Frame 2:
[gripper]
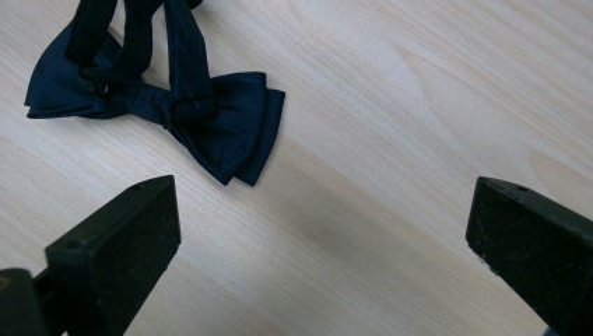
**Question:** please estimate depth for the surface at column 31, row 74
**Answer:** 15.4 centimeters

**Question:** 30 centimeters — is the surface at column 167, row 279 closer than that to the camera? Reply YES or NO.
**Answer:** YES

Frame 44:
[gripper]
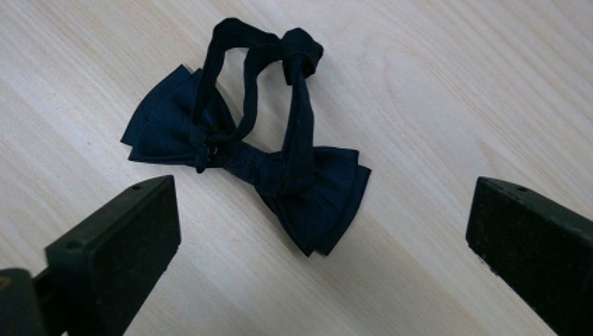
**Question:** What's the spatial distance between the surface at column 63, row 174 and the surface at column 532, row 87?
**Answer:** 25.2 centimeters

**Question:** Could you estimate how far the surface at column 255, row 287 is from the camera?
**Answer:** 15.5 centimeters

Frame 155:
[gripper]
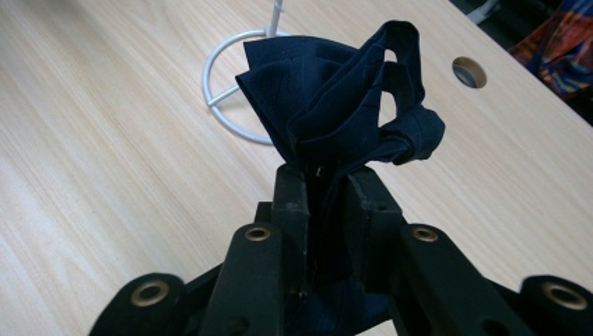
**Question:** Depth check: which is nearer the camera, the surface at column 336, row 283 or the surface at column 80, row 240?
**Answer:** The surface at column 336, row 283

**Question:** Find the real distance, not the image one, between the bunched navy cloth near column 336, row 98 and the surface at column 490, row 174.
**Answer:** 31.1 centimeters

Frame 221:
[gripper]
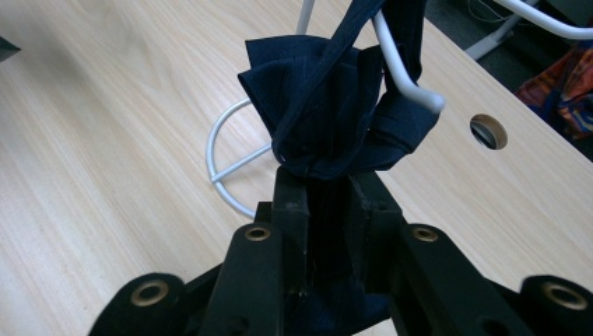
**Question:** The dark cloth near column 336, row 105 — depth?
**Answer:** 9.4 centimeters

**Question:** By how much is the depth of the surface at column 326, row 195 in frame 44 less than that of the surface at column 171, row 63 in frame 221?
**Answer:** 16.7 centimeters

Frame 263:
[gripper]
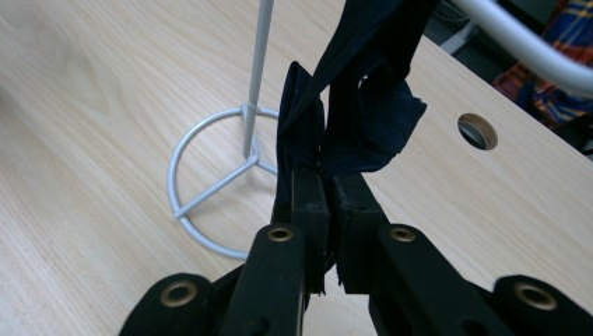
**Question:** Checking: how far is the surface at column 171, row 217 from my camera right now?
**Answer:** 22.9 centimeters

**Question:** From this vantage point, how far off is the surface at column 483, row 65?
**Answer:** 142.5 centimeters

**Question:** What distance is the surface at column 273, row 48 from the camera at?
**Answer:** 33.0 centimeters

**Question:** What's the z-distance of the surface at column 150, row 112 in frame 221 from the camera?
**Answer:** 28.8 centimeters

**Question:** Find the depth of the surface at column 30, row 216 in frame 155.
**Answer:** 22.3 centimeters

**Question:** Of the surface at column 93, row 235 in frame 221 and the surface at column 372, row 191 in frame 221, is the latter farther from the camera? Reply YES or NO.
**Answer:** NO

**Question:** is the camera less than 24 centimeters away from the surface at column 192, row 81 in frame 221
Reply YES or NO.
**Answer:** NO

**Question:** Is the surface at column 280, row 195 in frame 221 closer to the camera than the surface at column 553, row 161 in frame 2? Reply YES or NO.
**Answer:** YES

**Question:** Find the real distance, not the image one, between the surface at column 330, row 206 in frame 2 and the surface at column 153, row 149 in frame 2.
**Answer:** 9.4 centimeters

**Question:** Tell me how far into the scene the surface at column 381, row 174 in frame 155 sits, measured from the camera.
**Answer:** 30.1 centimeters

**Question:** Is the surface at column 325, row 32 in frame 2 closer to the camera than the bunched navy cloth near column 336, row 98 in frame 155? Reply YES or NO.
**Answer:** NO

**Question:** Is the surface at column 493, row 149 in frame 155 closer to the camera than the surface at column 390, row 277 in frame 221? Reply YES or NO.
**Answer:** NO

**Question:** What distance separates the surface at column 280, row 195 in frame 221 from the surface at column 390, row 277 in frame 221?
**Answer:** 3.6 centimeters

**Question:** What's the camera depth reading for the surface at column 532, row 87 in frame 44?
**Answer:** 16.4 centimeters

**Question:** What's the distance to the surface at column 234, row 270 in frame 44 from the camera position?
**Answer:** 15.5 centimeters

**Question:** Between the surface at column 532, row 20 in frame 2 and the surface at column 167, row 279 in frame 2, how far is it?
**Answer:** 22.8 centimeters

